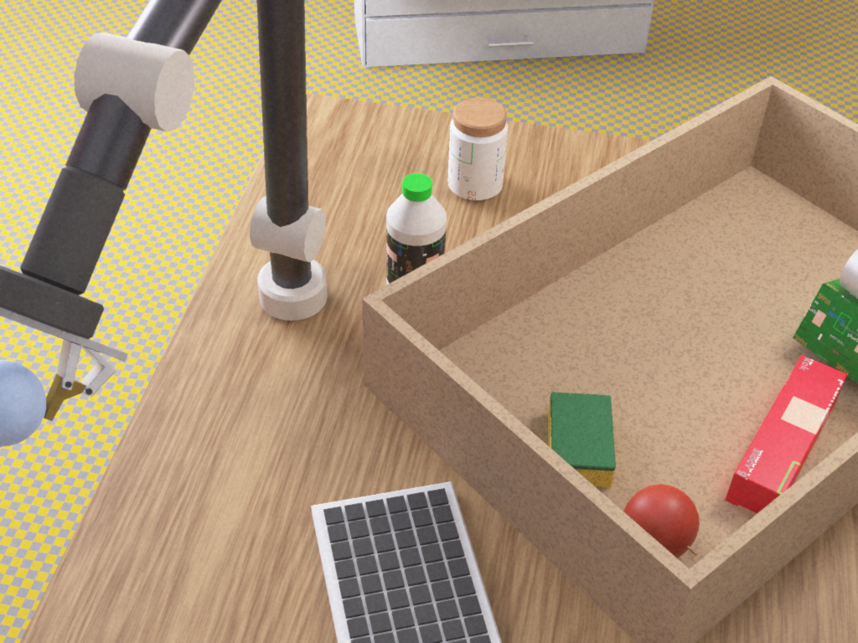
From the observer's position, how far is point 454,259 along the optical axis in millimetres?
1137

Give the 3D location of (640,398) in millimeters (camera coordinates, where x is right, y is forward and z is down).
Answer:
(210, 1172, 76)

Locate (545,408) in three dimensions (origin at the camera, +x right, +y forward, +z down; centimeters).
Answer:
(11.5, 115.9, 8.6)

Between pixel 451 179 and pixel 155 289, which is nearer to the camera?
pixel 451 179

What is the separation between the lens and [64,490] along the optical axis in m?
1.882

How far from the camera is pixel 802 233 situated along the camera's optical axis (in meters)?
1.358

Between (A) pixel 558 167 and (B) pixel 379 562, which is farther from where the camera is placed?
(A) pixel 558 167

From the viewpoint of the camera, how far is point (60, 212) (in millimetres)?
763

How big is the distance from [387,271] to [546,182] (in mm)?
269

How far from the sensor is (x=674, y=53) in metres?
2.838

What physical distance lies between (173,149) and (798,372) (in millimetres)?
1696

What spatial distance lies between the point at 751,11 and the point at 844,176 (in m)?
1.788

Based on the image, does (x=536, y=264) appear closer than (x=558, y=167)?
Yes

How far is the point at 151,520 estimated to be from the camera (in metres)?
1.058

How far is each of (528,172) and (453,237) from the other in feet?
0.505

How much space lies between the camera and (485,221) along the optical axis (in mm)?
1364

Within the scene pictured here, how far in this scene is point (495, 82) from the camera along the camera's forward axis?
273.0cm
